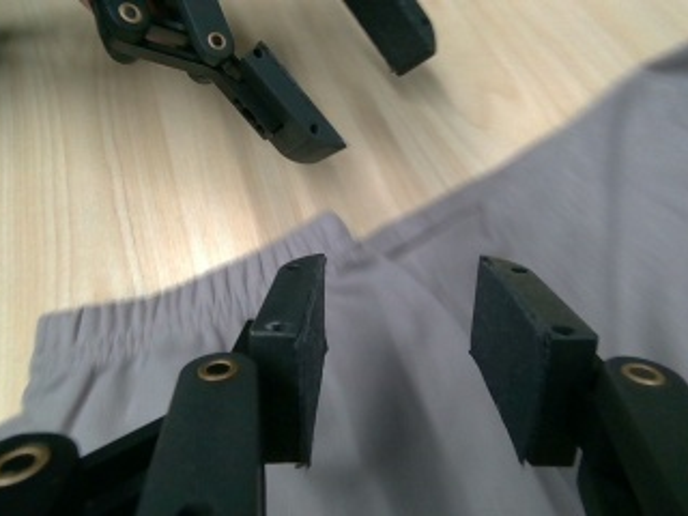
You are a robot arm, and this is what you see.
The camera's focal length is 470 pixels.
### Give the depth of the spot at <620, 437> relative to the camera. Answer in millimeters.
60

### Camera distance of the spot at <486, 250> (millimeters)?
168

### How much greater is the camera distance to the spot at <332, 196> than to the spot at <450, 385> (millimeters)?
39

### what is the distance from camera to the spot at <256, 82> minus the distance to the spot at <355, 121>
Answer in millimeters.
-64

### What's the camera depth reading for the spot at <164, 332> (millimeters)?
166

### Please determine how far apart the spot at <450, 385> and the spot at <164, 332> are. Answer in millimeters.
100

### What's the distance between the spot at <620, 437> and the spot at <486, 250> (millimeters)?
112

